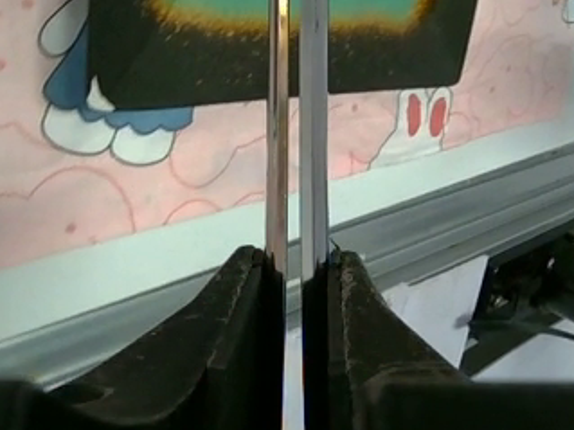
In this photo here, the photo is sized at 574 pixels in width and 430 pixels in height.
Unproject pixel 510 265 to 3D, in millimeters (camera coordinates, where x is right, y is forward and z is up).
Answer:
(170, 532, -38)

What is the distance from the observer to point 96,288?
0.288 meters

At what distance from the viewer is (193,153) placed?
29.4 cm

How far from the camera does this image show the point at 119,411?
6.8 cm

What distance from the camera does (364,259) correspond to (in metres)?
0.409

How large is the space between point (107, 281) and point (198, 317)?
0.195 meters

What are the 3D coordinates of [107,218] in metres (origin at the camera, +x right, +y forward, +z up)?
(-0.069, 0.278, -0.001)

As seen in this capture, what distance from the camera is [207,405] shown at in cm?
7.6

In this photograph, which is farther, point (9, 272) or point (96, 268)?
point (96, 268)

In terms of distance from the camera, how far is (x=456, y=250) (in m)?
0.475

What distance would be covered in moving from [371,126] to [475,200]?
148mm

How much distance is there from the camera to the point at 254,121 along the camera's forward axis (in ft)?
1.016

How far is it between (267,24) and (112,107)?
0.074m

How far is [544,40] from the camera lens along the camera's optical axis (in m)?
0.454

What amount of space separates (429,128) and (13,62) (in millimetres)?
239

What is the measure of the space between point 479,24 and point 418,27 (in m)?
0.074

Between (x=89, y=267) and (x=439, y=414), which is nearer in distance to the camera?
(x=439, y=414)

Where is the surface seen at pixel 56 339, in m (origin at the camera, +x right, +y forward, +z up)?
(-0.091, 0.286, -0.049)

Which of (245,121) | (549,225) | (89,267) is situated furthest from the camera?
(549,225)

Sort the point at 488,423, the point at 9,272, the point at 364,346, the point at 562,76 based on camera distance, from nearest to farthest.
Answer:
1. the point at 488,423
2. the point at 364,346
3. the point at 9,272
4. the point at 562,76

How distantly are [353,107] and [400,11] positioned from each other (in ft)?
0.166

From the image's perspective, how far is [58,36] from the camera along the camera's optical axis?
23.7 cm

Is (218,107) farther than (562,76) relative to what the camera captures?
No
